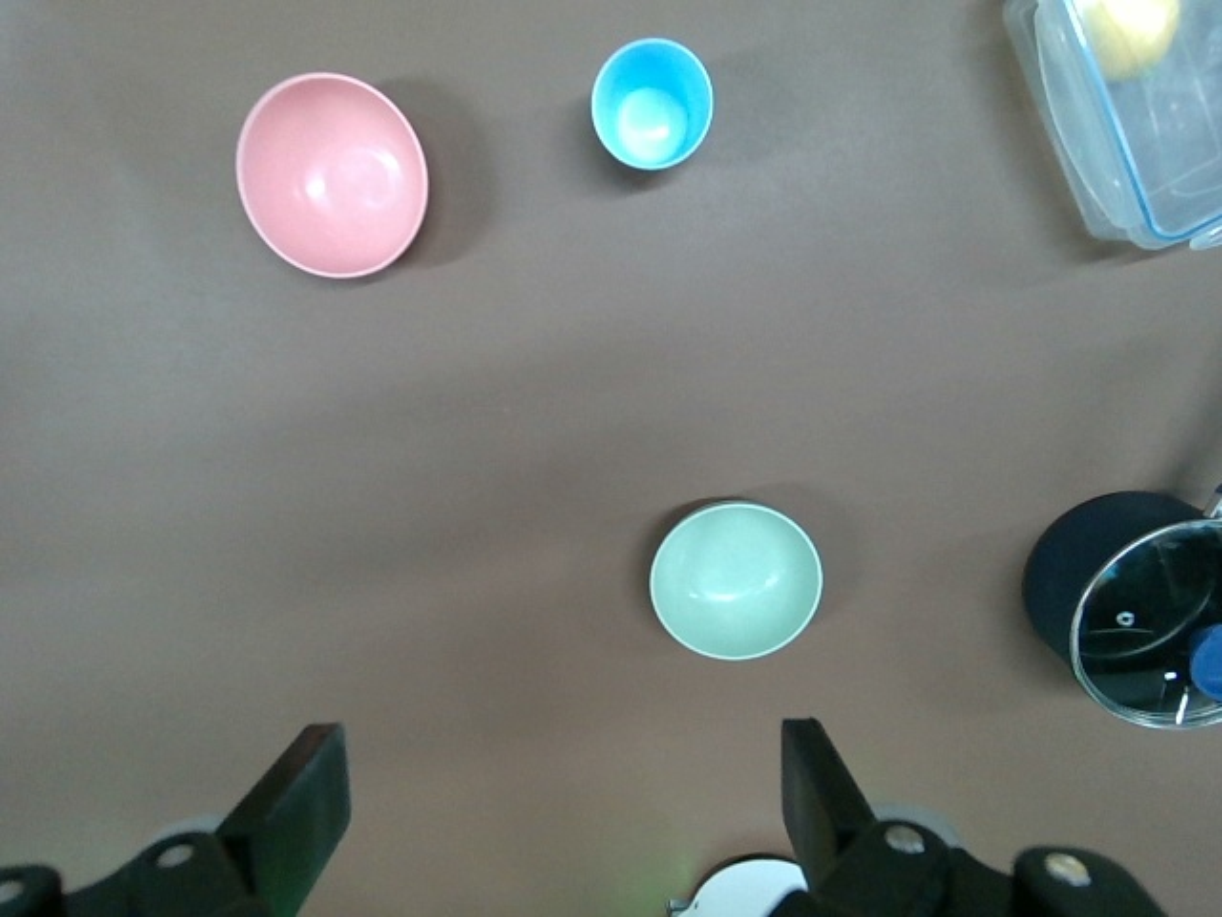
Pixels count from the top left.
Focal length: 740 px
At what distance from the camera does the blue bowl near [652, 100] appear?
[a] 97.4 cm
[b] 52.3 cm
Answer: [b] 52.3 cm
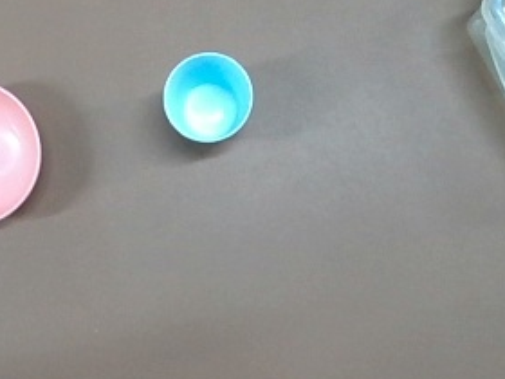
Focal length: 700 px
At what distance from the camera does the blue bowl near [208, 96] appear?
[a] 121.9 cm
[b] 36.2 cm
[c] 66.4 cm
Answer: [c] 66.4 cm
